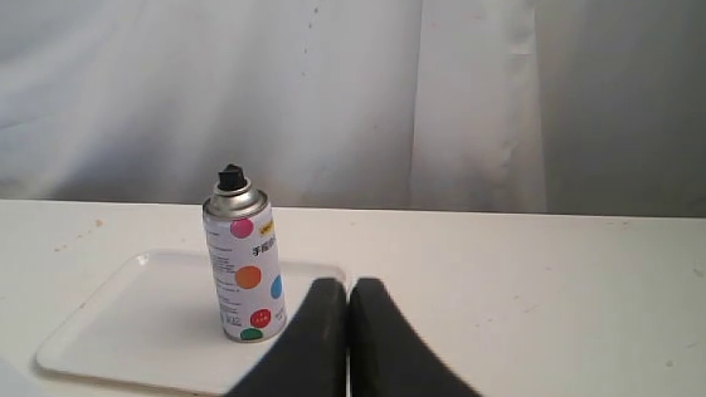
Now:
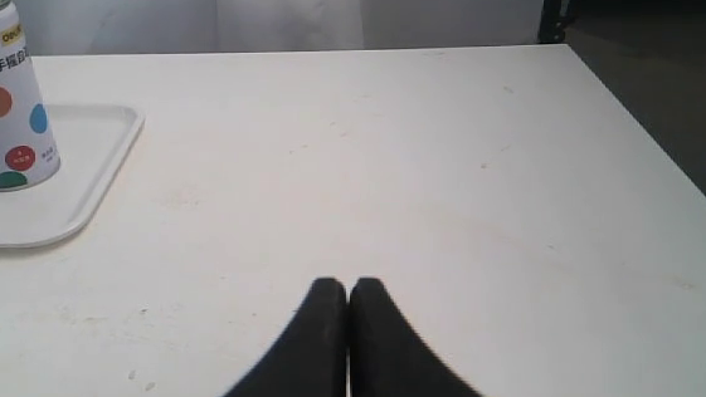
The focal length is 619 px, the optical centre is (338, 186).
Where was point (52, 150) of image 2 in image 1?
[282, 310]
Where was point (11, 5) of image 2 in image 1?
[268, 204]
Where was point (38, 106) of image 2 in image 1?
[277, 277]
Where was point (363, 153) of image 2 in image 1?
[545, 334]
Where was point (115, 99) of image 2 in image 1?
[326, 256]
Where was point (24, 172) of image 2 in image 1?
[262, 329]
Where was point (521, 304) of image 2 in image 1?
out of view
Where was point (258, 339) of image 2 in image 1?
out of view
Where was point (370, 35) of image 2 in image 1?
[552, 187]
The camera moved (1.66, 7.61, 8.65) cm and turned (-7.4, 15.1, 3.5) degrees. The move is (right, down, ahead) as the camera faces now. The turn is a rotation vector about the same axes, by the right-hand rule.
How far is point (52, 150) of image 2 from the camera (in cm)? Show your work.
In image 1: (282, 310)
Lens distortion: small
Without the rotation = (282, 310) rotated by (7.4, -15.1, -3.5) degrees = (118, 241)
Shift in y = 241 - 150 = 91 px
Pixels from centre = 241 - 186 = 55 px
Depth = (focal length × move down - pixels from centre × move ahead) / shift = (619 × 7.61 - 55 × 8.65) / 91 = (4710.59 - 475.75) / 91 = 4234.84 / 91 = 46.5 cm
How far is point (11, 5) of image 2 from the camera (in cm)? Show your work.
In image 1: (268, 204)
Lens distortion: small
Without the rotation = (268, 204) rotated by (7.4, -15.1, -3.5) degrees = (92, 132)
Shift in y = 132 - 5 = 127 px
Pixels from centre = 132 - 186 = -54 px
Depth = (focal length × move down - pixels from centre × move ahead) / shift = (619 × 7.61 - (-54) × 8.65) / 127 = (4710.59 - (-467.1)) / 127 = 5177.69 / 127 = 40.8 cm
